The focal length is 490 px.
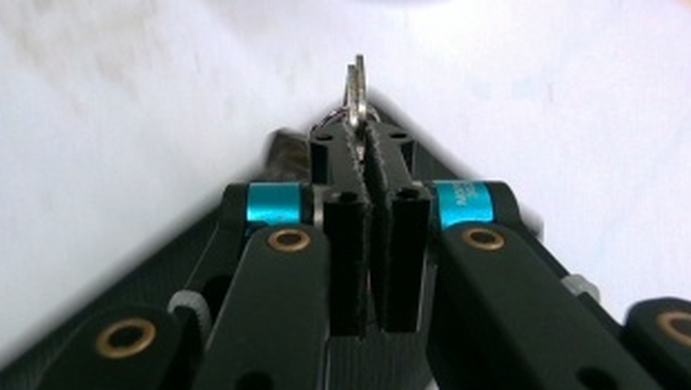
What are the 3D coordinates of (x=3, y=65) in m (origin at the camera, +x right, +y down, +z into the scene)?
(-0.148, -0.056, 0.199)

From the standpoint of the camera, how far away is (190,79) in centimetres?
21.6

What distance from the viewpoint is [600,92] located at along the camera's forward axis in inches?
10.62

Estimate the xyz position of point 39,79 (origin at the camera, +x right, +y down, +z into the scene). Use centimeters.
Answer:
(-13.2, -5.0, 19.9)

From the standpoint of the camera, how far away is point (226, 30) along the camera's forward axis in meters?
0.239

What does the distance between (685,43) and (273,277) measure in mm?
350

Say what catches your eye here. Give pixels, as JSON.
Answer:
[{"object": "small silvery ring", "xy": [357, 92]}]

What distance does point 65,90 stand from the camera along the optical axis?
0.652ft

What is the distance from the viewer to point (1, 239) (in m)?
0.160

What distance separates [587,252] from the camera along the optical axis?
0.207 metres

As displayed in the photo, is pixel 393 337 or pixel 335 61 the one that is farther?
pixel 335 61

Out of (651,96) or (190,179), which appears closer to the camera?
(190,179)

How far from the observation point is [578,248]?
20.7 centimetres

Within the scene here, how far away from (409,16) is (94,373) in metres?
0.260

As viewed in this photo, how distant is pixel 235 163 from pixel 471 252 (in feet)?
0.459

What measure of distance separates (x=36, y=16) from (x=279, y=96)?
122 millimetres

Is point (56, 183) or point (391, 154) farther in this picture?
point (56, 183)

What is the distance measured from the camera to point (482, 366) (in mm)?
66
